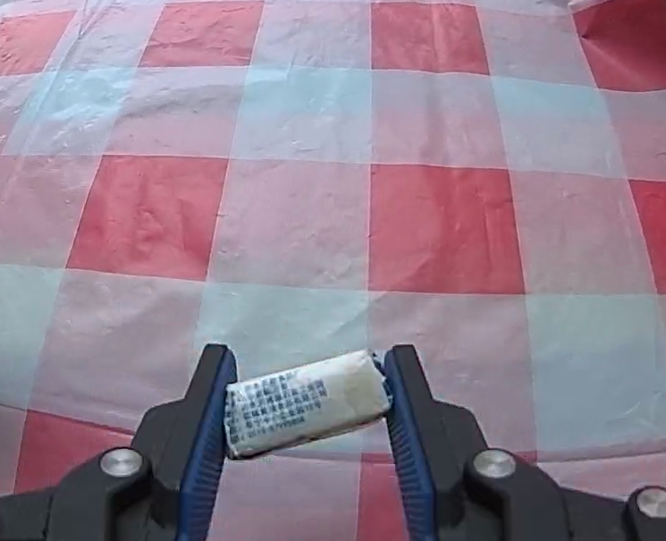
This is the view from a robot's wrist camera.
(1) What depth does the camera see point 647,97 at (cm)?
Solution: 23.1 cm
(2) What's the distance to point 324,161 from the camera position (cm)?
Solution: 21.4 cm
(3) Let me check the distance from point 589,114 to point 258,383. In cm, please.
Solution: 20.0 cm
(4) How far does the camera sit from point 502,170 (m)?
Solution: 0.212 m
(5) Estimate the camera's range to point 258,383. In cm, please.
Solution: 11.0 cm
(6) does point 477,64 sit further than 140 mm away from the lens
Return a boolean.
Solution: True
